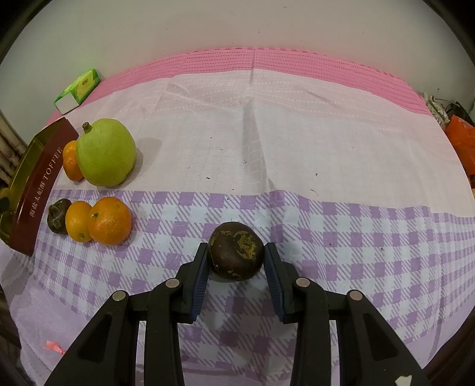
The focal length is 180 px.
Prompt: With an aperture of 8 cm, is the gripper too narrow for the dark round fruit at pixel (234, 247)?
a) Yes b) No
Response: b)

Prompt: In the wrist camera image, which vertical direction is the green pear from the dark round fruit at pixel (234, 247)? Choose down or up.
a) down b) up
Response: b)

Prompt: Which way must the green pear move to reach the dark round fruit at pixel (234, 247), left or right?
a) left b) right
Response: b)

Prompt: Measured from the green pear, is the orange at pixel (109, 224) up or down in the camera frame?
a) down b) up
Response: a)

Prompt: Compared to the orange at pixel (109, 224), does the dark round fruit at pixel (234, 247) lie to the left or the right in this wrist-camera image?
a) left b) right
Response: b)

